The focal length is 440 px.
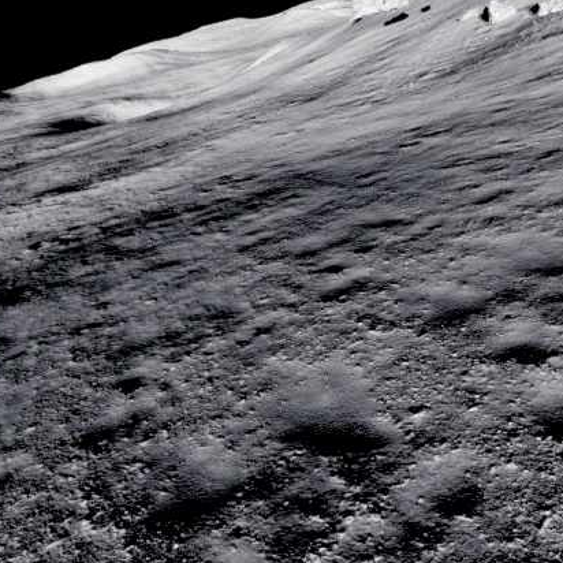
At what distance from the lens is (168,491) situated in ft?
17.4

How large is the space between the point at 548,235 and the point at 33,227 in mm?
23984

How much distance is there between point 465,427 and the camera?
4.63 metres

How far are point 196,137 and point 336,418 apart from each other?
35631 millimetres

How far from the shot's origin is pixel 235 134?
3143 cm

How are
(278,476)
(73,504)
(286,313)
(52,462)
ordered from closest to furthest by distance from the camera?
1. (278,476)
2. (73,504)
3. (52,462)
4. (286,313)

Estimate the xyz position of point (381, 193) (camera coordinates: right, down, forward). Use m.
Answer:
(2.73, -2.41, 11.45)

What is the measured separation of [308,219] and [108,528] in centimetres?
824

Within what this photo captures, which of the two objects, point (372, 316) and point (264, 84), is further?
point (264, 84)

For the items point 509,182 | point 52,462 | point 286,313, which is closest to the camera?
point 52,462

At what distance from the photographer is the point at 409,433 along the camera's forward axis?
15.8 ft

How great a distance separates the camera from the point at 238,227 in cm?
1306

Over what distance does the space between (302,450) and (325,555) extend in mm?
1161

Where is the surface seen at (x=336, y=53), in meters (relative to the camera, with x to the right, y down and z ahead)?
(6.55, -26.85, 48.21)

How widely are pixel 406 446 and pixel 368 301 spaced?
2.89 meters

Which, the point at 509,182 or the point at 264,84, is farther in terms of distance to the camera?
the point at 264,84

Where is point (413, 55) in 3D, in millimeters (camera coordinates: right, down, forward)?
(10118, -17339, 30974)

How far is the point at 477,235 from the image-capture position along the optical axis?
781 cm

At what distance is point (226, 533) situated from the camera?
4.61m

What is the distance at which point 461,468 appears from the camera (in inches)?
169

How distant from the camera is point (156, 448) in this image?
5953 millimetres

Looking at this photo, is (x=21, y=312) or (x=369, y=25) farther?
(x=369, y=25)

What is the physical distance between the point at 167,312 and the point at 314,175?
8.21m
